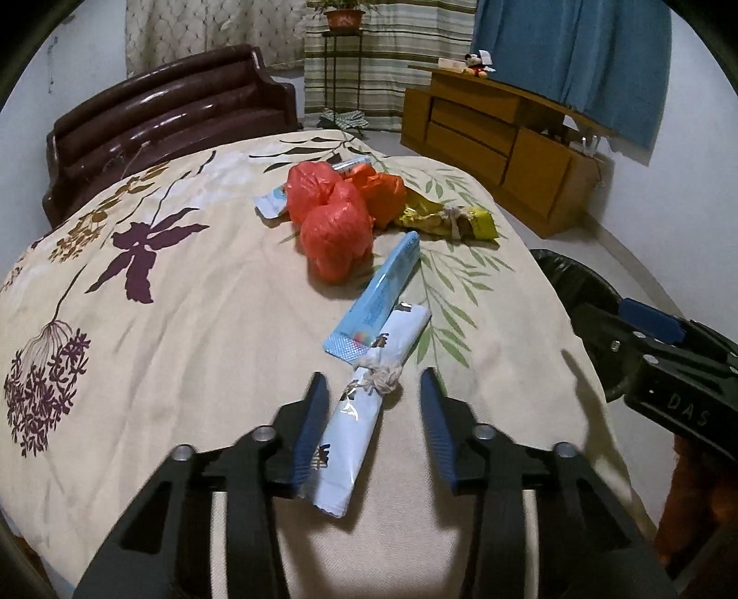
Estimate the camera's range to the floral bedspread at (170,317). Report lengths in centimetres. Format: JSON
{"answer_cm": 14}
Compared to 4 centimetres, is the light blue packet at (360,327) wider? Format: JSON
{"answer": false}
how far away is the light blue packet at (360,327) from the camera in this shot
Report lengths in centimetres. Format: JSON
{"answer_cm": 14}
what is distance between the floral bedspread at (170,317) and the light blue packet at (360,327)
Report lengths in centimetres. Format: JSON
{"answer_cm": 12}
